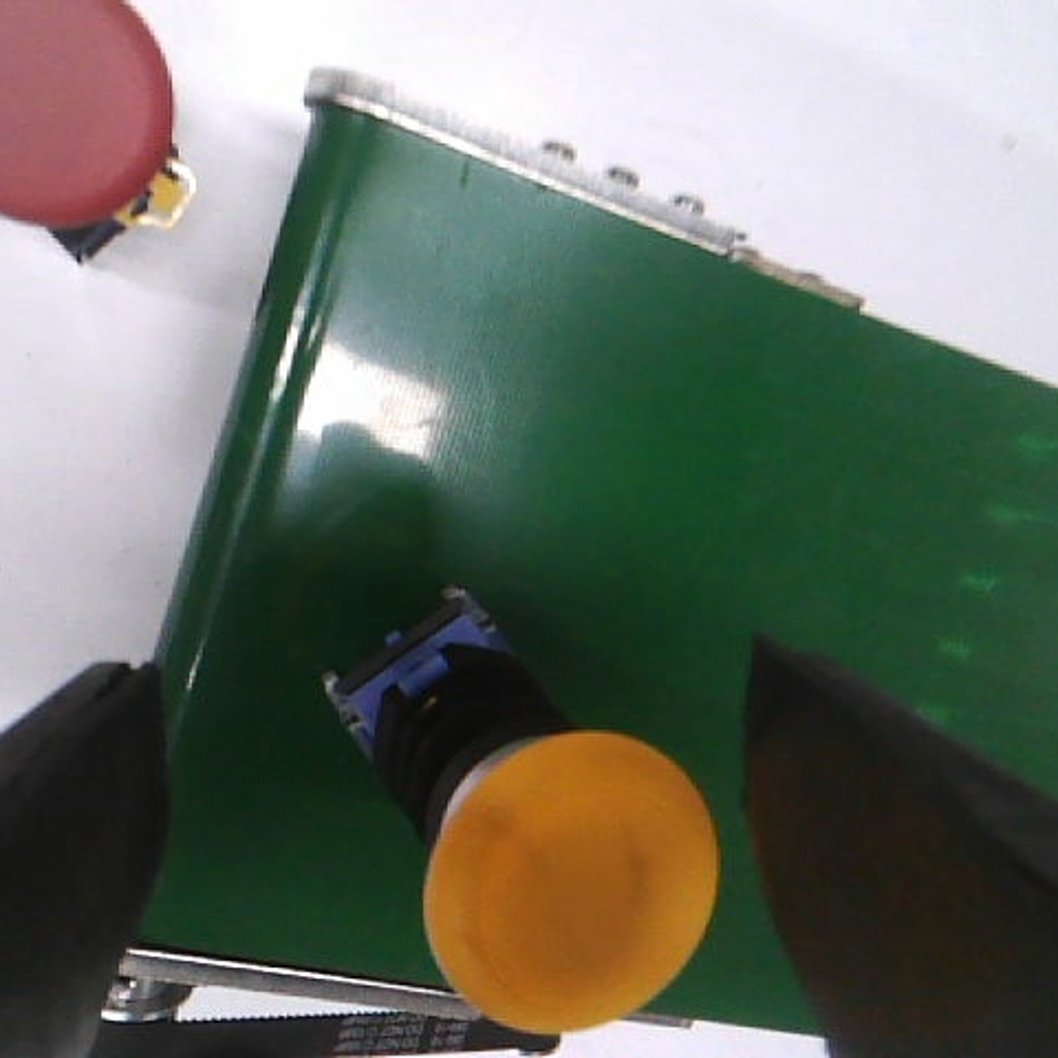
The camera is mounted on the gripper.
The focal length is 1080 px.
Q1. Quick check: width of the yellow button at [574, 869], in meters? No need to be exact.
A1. 0.04

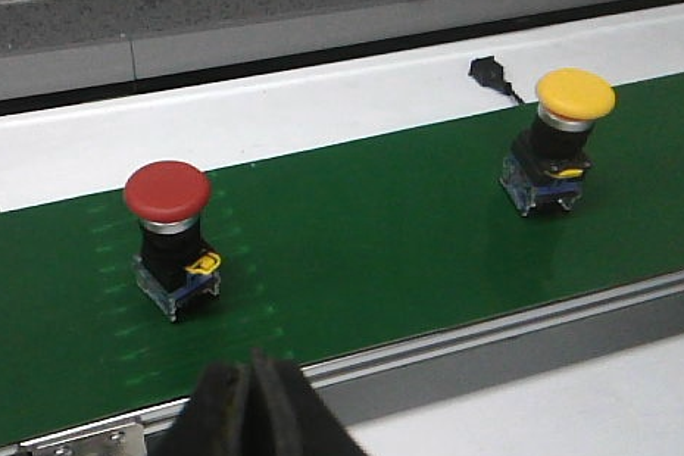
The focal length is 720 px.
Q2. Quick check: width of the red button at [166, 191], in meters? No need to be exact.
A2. 0.04

